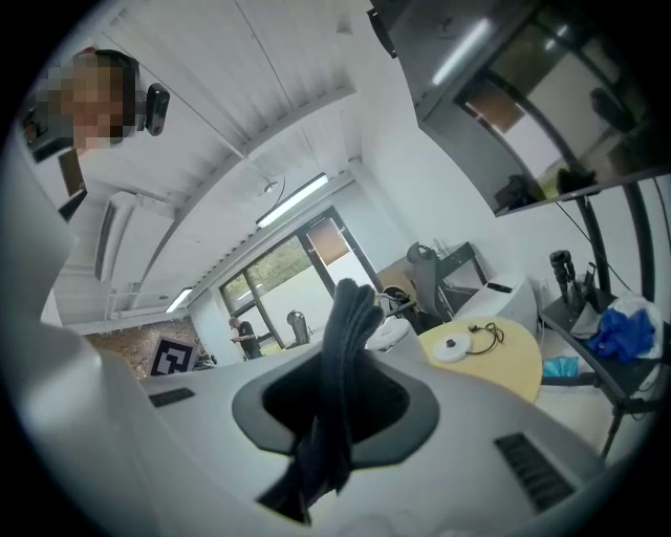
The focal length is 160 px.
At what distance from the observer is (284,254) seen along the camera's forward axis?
10.690 feet

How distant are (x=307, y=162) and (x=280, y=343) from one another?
354.3 cm

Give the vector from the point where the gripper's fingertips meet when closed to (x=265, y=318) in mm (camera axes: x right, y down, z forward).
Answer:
(-1622, 1128, 3139)

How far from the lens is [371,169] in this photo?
2241 mm

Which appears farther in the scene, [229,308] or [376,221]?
[229,308]

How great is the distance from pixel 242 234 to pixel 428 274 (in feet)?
10.232

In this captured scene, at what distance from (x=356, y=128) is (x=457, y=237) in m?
1.998

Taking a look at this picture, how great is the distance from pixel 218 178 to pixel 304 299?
2.517 meters

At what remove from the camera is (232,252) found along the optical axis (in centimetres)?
302.8

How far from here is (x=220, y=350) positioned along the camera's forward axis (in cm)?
304.5

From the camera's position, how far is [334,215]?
122.04 inches

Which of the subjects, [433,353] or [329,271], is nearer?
[433,353]

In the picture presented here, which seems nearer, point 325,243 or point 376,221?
point 376,221

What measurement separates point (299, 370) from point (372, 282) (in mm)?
2931

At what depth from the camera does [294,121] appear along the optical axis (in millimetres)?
1209

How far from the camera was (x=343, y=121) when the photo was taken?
163.1 cm

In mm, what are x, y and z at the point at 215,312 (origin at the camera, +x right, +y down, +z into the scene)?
(-2940, 1110, 3123)

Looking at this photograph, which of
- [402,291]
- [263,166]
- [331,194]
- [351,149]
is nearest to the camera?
[402,291]

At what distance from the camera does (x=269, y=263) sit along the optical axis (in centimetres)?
330.9

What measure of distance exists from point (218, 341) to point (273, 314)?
1671 mm

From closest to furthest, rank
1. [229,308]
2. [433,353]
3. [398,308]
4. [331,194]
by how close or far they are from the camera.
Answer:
[433,353], [398,308], [331,194], [229,308]

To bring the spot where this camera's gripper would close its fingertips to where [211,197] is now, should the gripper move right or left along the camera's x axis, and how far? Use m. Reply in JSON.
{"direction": "left", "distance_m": 1.437}

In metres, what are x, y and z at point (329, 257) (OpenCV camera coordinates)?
(-0.173, -0.162, 3.092)

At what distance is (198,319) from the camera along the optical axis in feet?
10.523

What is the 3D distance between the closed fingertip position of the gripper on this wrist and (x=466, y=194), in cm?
140.2

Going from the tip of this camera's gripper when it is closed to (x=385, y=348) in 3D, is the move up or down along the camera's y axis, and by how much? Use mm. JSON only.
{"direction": "down", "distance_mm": 141}

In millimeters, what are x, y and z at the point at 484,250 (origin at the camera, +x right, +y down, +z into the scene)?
(1227, -130, 1036)
